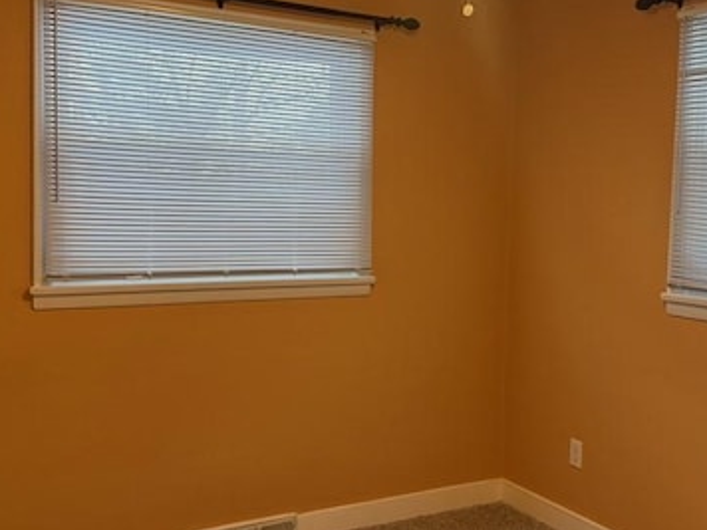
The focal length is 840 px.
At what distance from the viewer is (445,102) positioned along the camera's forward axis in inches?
144

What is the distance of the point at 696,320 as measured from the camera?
291 cm

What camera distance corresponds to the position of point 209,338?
325cm

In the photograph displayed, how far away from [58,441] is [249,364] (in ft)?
2.40

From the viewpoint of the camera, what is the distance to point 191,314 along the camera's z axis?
3.21 meters

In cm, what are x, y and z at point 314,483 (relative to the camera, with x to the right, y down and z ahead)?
(-16, 90, 350)

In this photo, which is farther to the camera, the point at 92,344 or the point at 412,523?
the point at 412,523

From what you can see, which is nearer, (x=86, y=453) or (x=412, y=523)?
(x=86, y=453)

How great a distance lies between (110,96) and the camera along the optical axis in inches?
119

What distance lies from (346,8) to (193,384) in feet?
5.30

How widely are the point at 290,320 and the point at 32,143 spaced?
1.16 m

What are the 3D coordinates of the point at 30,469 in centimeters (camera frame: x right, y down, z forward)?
(-112, 71, 301)

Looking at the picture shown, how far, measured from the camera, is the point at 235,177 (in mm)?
3255

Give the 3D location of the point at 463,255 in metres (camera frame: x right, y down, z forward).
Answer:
(0.50, -0.05, 3.76)

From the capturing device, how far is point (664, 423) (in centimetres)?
306

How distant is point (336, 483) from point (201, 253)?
3.73ft

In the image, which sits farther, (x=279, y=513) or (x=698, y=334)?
(x=279, y=513)

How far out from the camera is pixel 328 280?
135 inches

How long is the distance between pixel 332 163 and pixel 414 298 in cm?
70

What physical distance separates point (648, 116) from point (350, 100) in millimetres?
1184

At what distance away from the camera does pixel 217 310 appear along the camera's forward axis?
10.7 feet
